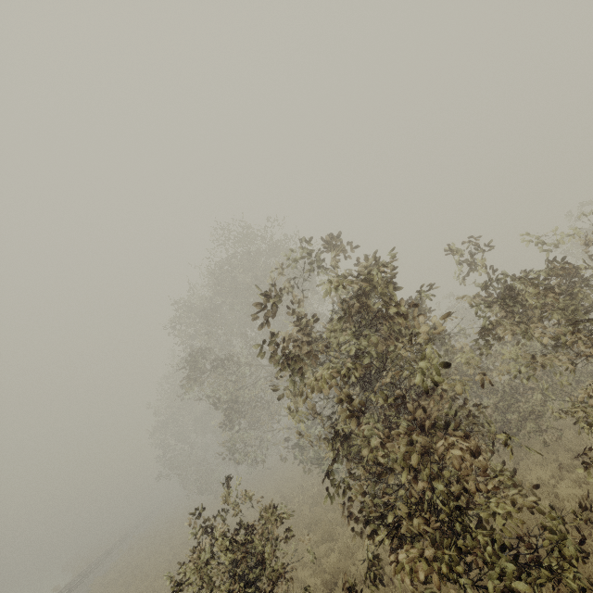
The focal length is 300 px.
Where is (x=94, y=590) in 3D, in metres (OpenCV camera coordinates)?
(-14.07, 20.45, 20.61)

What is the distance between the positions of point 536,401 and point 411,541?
7.08 metres

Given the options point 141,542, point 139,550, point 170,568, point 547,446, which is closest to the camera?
point 547,446

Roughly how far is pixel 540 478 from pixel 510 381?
2.77m

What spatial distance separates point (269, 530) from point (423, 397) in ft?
12.4

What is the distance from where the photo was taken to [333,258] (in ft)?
18.8

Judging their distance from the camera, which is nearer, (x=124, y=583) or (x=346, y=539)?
(x=346, y=539)

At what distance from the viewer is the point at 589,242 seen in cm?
655

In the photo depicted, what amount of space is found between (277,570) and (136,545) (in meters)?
33.0

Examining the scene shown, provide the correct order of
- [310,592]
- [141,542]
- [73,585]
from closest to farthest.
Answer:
[310,592] < [73,585] < [141,542]

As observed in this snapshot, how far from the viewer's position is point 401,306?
4.32m

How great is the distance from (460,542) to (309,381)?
9.85 feet

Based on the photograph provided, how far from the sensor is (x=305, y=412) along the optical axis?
22.1 ft

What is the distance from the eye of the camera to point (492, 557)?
3.80 meters

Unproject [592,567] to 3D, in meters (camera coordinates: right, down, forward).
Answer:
(5.44, 4.98, 5.45)

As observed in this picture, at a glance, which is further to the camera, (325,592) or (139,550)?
(139,550)

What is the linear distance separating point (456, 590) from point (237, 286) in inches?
620

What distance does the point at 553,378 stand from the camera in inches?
424

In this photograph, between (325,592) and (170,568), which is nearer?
(325,592)

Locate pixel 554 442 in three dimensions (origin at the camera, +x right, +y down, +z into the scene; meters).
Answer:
(8.02, 4.54, 9.22)

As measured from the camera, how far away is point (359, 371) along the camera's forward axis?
4.91m

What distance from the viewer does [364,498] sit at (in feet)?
17.2

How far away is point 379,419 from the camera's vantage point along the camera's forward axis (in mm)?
6059
